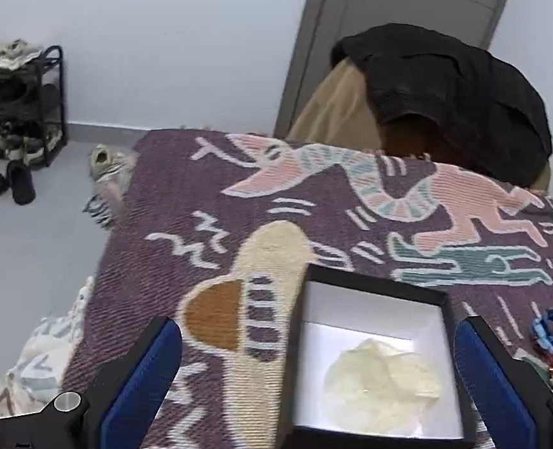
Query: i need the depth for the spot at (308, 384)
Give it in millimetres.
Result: I'd estimate 244 mm.
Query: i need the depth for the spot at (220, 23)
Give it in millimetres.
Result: I'd estimate 1453 mm.
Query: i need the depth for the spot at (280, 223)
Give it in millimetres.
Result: I'd estimate 373 mm.
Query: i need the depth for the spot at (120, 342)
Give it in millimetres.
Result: I'd estimate 231 mm.
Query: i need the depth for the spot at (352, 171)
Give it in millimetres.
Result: I'd estimate 458 mm.
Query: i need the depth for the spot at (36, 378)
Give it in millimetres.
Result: I'd estimate 339 mm.
